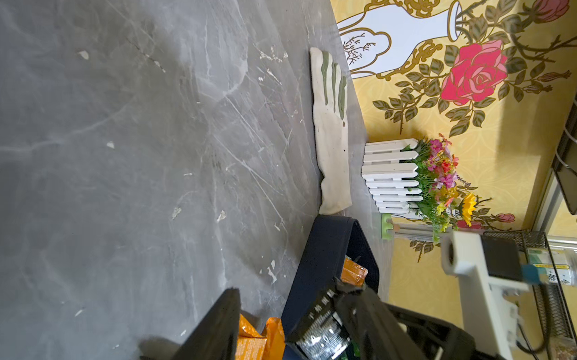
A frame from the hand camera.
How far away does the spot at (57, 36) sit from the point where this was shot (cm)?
13 centimeters.
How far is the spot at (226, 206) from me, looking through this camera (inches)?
9 inches.
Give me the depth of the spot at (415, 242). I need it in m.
0.87 meters.
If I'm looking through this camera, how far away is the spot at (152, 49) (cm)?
17 centimeters.
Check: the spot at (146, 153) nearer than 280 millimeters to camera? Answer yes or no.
Yes.
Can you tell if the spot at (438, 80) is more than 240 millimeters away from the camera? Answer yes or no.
Yes.
